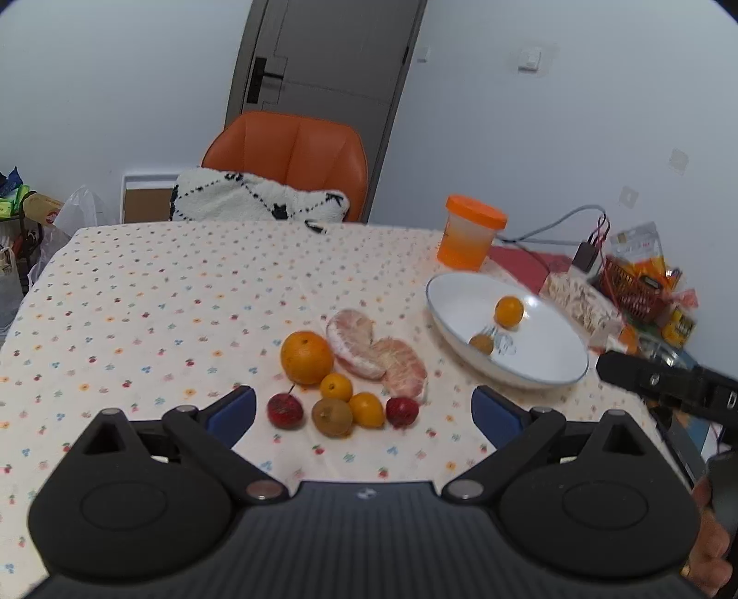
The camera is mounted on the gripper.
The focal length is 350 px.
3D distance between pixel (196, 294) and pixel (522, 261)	65 cm
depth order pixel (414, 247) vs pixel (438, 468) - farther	pixel (414, 247)
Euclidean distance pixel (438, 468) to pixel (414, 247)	42 cm
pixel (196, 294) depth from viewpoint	33 cm
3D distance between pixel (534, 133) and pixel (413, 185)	74 cm
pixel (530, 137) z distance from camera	101 cm
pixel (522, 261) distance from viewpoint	70 cm
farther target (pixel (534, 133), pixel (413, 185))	pixel (413, 185)
